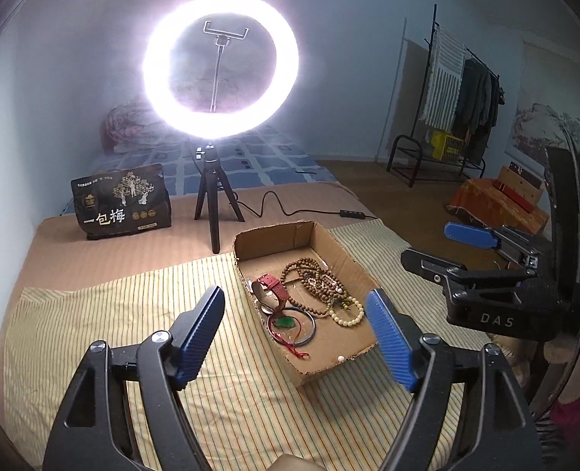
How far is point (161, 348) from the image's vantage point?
6.3 cm

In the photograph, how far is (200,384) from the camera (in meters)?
0.238

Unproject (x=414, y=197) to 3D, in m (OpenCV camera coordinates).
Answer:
(0.949, -0.288, 1.586)

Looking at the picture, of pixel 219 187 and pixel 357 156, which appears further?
pixel 357 156

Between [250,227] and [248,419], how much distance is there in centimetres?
39.2

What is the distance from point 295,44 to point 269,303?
0.403 meters

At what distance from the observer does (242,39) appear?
0.252 meters

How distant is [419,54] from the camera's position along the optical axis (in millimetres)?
1468

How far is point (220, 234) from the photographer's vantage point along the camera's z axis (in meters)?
0.491

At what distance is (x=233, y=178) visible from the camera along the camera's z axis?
0.743 metres

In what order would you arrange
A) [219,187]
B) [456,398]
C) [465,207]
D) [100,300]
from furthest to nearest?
[465,207], [219,187], [100,300], [456,398]

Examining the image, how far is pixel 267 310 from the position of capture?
34.0cm

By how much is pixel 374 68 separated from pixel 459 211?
4.386 feet

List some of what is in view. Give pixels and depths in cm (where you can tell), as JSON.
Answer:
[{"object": "black printed bag", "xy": [120, 201], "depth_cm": 40.3}, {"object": "open cardboard box", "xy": [277, 236], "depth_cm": 43.0}, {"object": "clothes rack", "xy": [460, 102], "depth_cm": 147.0}, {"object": "green pendant", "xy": [287, 324], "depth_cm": 32.5}, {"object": "red watch strap", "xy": [271, 285], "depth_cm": 31.1}, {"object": "metal bangle", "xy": [312, 333]}]

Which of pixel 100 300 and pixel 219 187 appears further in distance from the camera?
pixel 219 187

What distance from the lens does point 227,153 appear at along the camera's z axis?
0.930 m

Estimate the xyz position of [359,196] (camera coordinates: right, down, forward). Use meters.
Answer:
(0.452, -0.255, 1.469)

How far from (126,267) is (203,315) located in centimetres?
40.0
